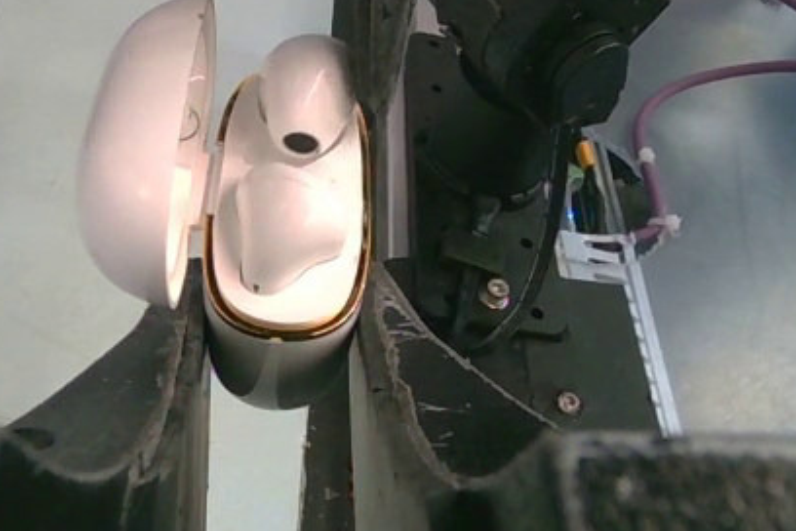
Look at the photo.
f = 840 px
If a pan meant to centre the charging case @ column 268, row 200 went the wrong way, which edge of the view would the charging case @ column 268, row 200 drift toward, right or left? left
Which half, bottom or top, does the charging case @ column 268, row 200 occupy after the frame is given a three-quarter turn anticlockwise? top
